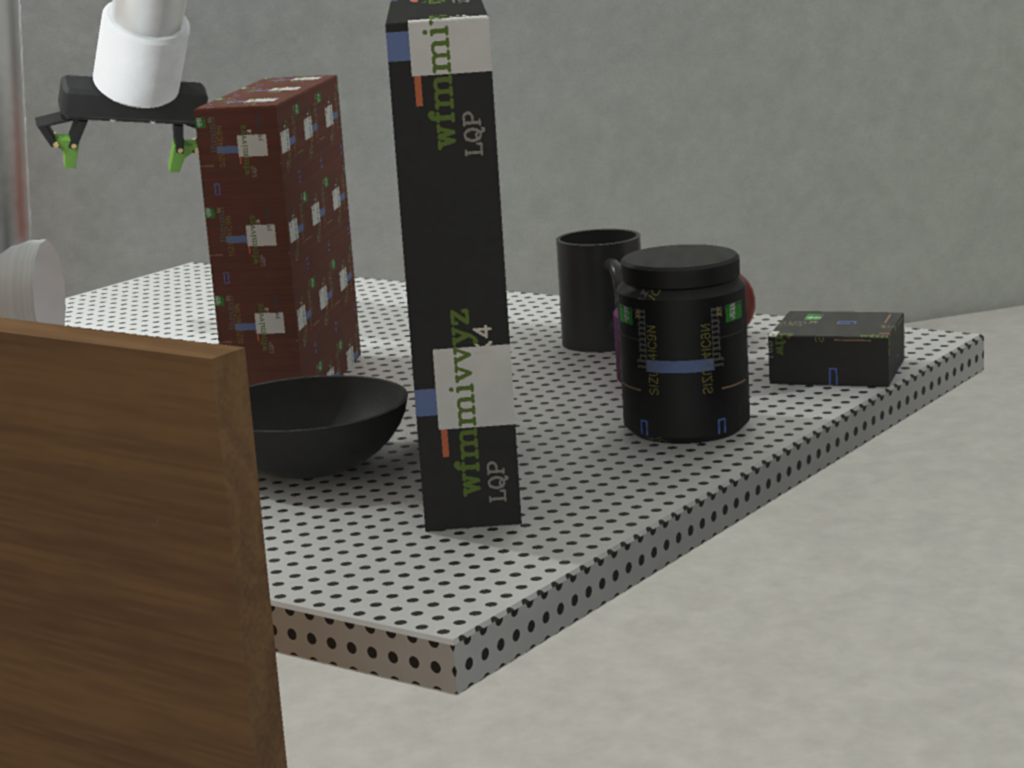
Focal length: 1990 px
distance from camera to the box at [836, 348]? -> About 1.38 m.
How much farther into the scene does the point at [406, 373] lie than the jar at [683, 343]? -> The point at [406, 373] sits 0.24 m further back.
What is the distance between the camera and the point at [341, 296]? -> Close to 1.50 m.
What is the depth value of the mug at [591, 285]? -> The camera is 1.51 m from the mug at [591, 285].
